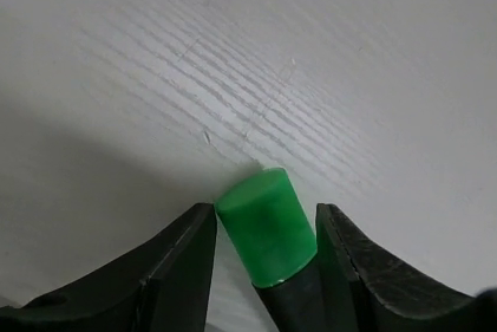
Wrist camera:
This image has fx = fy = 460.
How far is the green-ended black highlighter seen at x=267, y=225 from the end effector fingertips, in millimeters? It measures 5 millimeters.
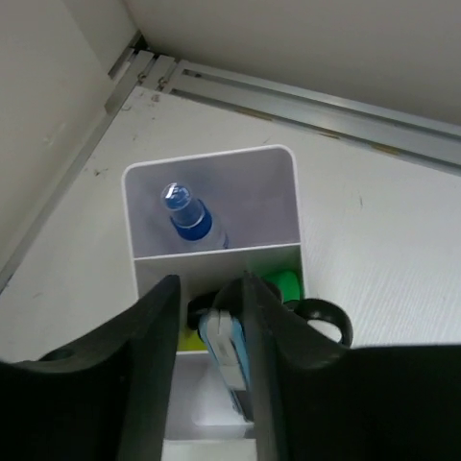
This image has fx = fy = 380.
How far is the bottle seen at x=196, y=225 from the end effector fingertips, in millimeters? It measures 72 millimeters.
